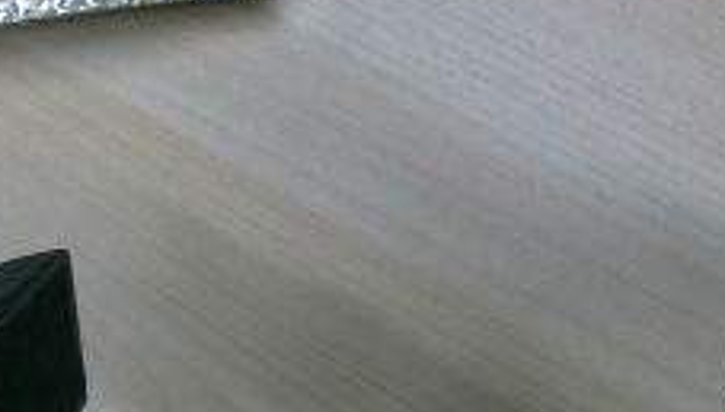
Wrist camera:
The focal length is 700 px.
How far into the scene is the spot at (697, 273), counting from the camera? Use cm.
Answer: 13.9
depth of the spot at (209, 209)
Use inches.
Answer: 5.5
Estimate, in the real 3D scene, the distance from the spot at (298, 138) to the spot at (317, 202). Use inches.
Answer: 0.5
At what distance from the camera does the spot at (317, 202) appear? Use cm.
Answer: 14.0
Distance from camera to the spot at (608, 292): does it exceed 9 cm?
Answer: Yes.
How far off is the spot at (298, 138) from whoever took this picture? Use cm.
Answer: 14.2
